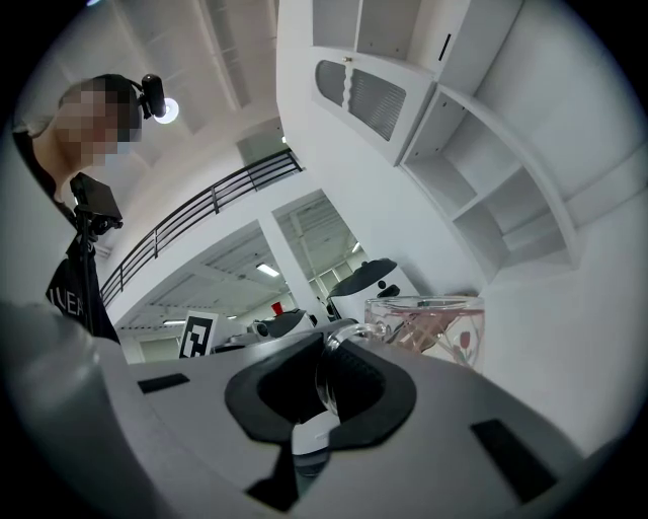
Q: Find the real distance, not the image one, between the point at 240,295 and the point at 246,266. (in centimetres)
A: Best guess: 197.6 centimetres.
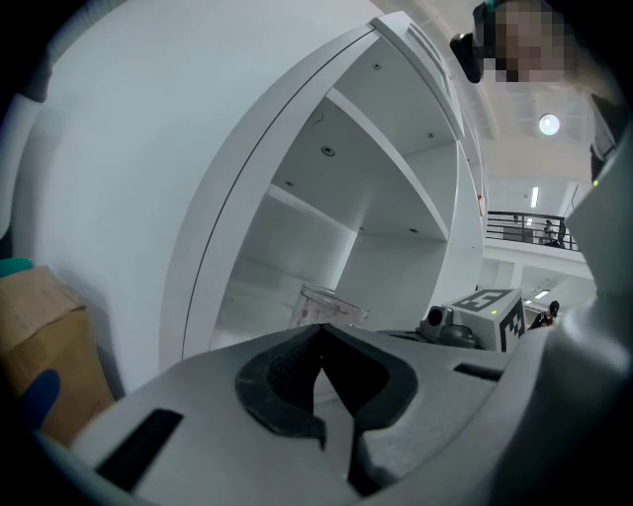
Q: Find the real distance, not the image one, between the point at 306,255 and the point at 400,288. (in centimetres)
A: Best guess: 21.8 centimetres.
